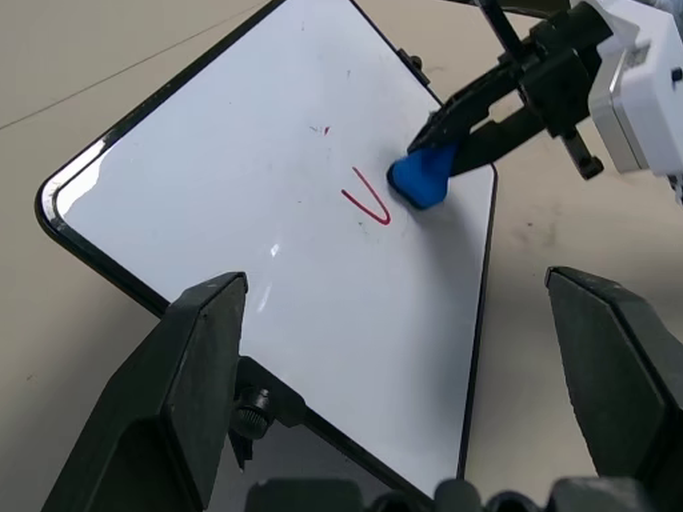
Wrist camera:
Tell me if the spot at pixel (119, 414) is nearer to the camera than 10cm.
yep

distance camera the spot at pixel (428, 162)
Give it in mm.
305mm

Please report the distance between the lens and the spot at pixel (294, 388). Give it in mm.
197mm

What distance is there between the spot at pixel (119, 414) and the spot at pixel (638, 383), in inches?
3.1in

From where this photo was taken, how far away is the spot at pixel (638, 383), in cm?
8.0cm

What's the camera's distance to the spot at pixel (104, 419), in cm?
7.6cm

